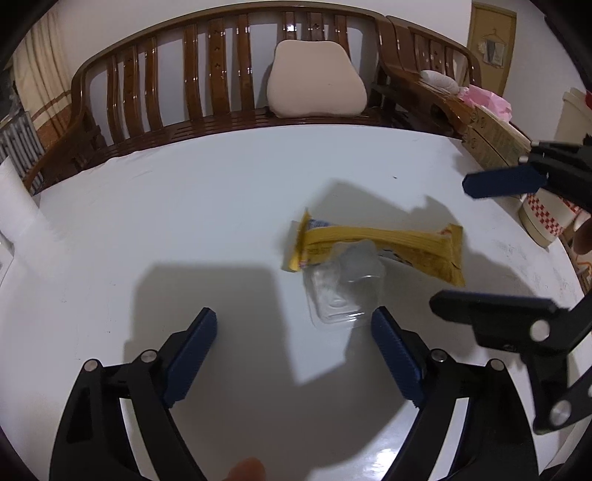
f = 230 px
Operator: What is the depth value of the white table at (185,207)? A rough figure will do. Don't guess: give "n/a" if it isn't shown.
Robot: 7 in.
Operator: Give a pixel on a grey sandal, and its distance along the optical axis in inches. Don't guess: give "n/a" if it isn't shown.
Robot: n/a
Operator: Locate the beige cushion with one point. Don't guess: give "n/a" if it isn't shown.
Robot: (316,81)
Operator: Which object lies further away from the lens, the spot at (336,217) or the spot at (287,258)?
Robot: The spot at (336,217).
